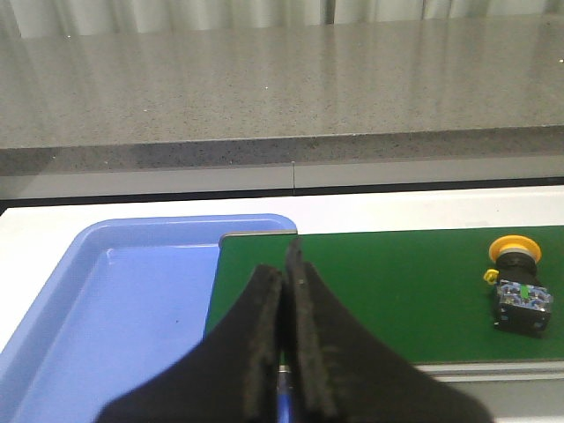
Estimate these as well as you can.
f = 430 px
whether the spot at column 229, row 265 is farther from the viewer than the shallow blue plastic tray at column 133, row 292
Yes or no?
no
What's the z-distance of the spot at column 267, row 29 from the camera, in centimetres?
104.2 cm
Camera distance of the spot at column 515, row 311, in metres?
0.319 m
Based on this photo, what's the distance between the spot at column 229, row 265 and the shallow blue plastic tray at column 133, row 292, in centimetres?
14.0 cm
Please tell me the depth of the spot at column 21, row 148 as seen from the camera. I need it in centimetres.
55.8 cm
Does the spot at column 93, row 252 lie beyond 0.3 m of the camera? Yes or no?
yes
